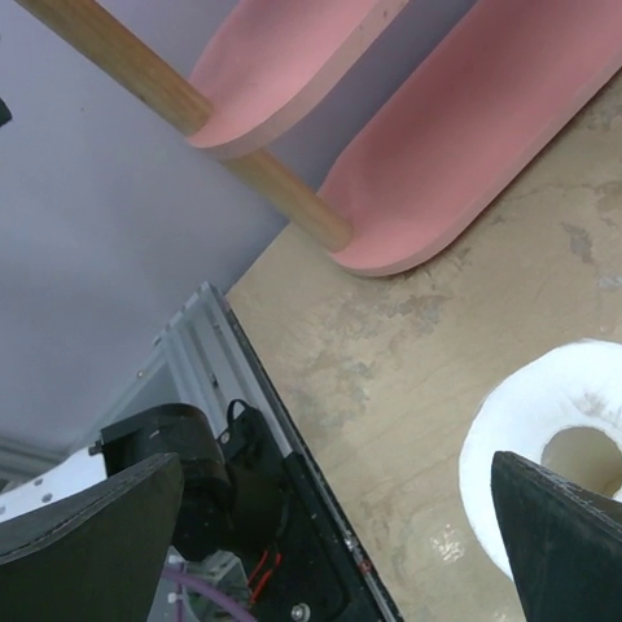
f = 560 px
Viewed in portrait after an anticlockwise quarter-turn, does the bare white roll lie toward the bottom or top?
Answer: top
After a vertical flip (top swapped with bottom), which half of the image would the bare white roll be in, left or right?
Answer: right
